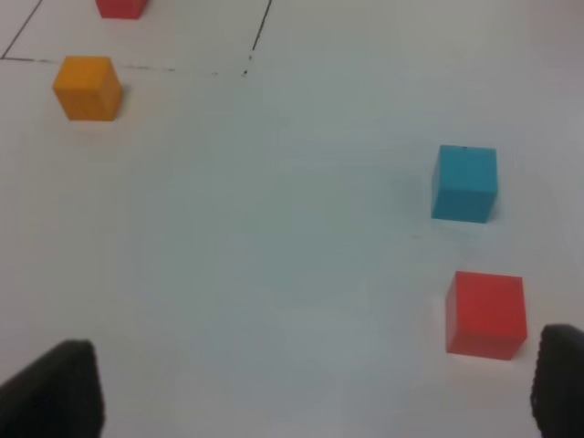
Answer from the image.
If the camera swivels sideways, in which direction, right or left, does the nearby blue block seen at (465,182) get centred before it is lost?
Right.
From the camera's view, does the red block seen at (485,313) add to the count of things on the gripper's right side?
Yes.
